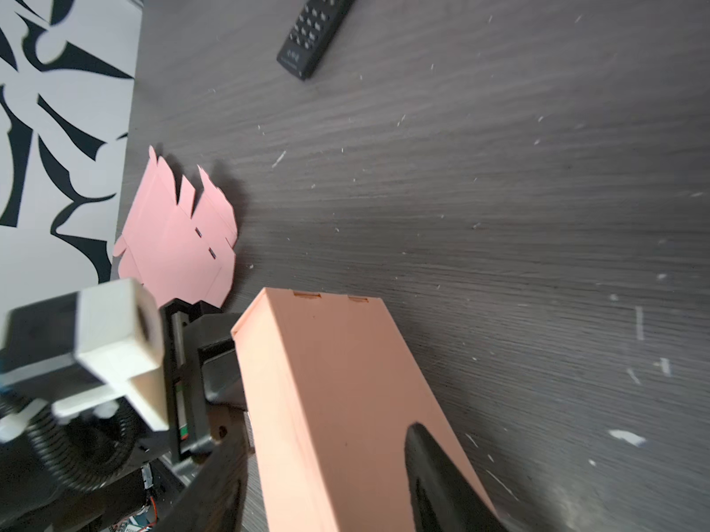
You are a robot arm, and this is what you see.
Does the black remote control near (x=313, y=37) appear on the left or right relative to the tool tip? left
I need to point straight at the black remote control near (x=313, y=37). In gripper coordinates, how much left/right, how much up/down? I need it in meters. 0.010 left, 0.144 up
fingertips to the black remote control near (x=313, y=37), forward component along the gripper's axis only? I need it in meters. 0.280
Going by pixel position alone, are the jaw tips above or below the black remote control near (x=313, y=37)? below
